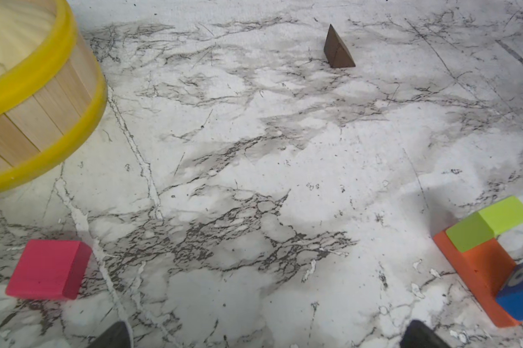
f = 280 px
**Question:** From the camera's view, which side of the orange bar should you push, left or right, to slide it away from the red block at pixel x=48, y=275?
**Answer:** Left.

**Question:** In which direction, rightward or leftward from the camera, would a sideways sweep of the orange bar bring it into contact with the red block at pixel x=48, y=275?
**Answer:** Leftward.

